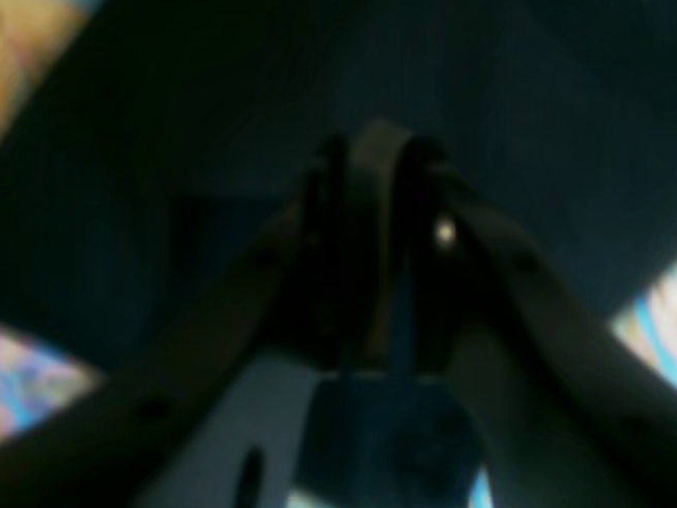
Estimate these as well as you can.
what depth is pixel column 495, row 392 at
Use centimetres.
8.0
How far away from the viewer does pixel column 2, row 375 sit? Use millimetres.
209
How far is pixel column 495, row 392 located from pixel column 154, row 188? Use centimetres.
15.5
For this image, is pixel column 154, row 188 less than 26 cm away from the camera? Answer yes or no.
Yes.
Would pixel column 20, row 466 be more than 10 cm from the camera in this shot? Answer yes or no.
No.
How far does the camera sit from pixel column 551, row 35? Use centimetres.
19.4
